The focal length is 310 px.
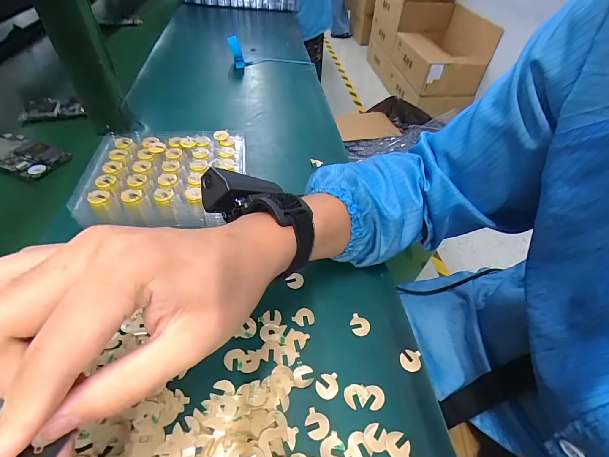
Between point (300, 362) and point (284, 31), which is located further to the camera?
point (284, 31)

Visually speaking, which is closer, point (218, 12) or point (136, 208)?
point (136, 208)

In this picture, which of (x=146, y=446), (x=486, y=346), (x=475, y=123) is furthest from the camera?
(x=486, y=346)

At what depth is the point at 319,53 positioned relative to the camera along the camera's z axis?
2.076m

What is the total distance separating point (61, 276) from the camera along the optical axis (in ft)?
0.428

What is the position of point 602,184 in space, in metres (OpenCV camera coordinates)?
(0.199, -0.029, 0.207)

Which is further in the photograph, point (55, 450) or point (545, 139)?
point (545, 139)

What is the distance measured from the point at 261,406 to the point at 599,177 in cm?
28.2

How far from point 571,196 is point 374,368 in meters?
0.195

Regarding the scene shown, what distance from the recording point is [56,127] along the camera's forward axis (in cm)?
46.0

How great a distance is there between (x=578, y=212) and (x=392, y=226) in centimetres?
13.3

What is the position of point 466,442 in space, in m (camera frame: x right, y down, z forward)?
(0.250, 0.331, 0.480)

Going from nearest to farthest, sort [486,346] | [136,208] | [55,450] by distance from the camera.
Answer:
1. [55,450]
2. [136,208]
3. [486,346]

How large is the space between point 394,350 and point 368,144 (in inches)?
21.63

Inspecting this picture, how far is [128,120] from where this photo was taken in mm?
436

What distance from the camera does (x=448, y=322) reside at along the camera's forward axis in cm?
44.7

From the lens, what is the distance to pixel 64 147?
1.418 ft

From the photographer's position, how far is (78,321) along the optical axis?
12.0 centimetres

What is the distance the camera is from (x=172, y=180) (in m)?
0.339

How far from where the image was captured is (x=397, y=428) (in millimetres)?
229

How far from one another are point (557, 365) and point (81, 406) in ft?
1.032

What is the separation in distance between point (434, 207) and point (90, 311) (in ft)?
0.980

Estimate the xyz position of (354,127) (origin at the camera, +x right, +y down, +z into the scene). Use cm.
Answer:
(13.2, -26.5, 81.6)
